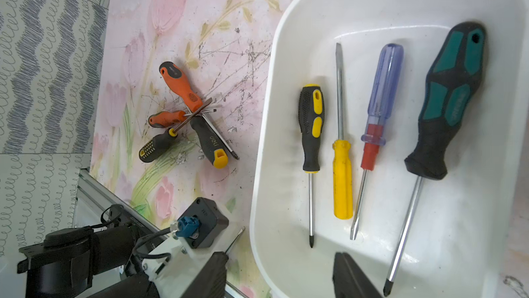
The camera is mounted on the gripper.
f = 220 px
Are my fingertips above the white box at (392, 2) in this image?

no

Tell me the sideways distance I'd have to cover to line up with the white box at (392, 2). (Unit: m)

0.093 m to the right

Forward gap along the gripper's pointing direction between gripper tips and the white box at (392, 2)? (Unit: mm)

148 mm

